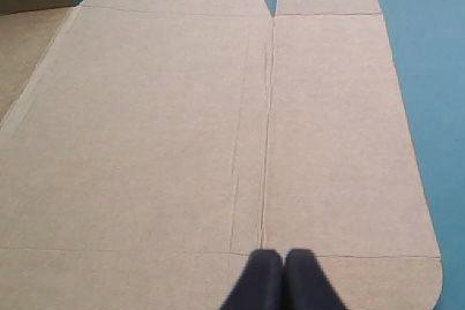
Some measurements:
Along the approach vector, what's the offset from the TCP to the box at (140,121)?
9 in
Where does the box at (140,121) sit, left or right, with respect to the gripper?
Left
